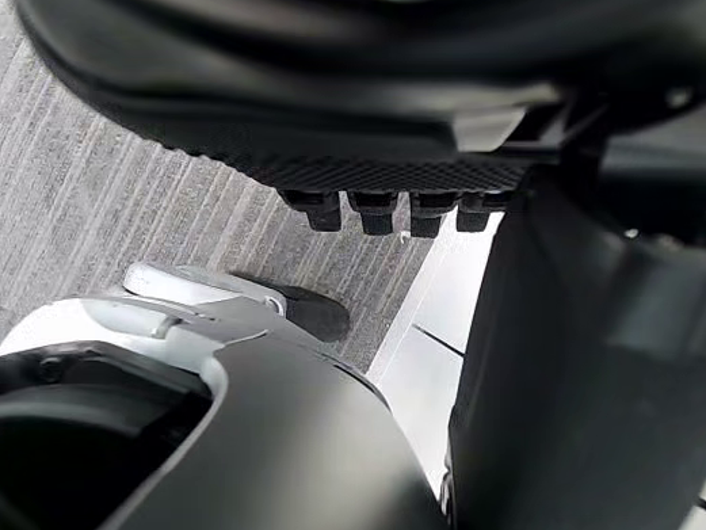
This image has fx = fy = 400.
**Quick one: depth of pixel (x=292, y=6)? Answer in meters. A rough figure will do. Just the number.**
0.04

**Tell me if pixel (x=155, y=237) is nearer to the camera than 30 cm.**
No

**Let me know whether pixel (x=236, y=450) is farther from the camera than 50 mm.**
Yes

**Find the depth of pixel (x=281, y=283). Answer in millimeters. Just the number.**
606

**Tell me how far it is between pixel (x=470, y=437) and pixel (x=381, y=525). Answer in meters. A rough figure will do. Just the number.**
0.02

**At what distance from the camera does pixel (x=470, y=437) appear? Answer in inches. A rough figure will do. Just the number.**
3

